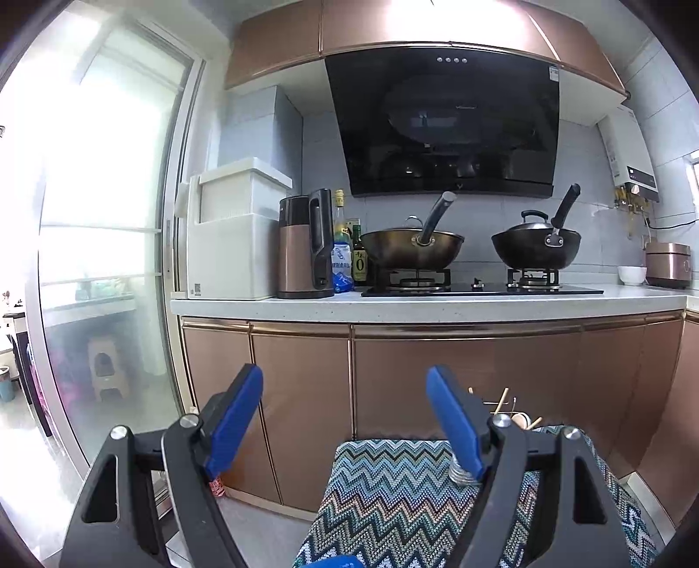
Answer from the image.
Say whether the surface at (407,339) is located less than 100 cm from the camera that shot this.
A. Yes
B. No
A. Yes
distance camera the surface at (317,399)
A. 61.8 cm
B. 38.9 cm
A. 61.8 cm
Tell me the distance from the viewpoint to the surface at (417,282).
A. 81.4 cm
B. 47.1 cm
C. 140.6 cm
A. 81.4 cm
Compute the depth of the surface at (172,394) in camera coordinates.
A. 88.5 cm
B. 21.4 cm
C. 43.5 cm
A. 88.5 cm
